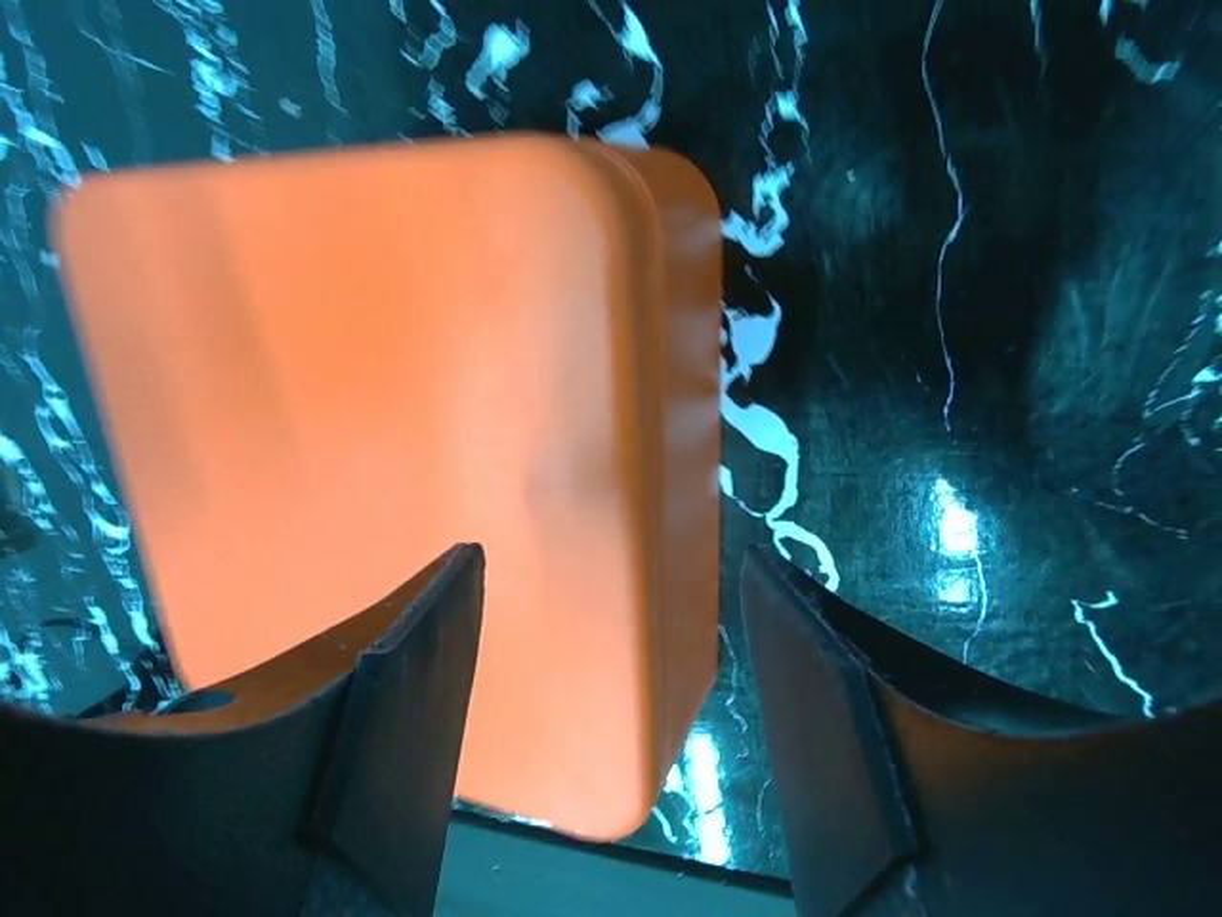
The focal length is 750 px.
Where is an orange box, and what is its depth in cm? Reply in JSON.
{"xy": [367, 358], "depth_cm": 18.1}
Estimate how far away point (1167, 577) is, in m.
0.191
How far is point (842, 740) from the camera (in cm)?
8.3
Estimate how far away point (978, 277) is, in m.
0.186
